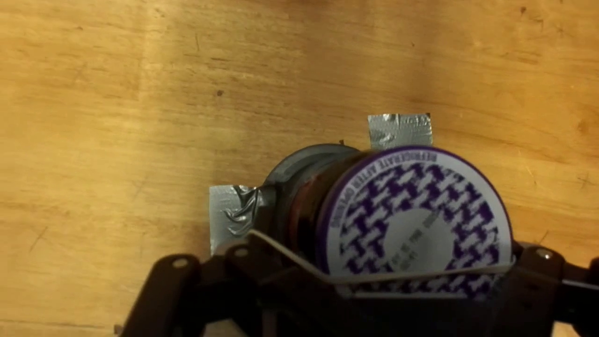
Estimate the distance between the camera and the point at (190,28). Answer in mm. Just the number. 235
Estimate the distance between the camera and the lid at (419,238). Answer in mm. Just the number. 110
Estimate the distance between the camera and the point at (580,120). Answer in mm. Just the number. 275
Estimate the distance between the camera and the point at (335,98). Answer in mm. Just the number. 246
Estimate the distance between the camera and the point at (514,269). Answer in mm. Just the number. 99
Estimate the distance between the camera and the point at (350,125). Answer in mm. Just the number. 247
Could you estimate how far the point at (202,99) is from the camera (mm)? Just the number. 233
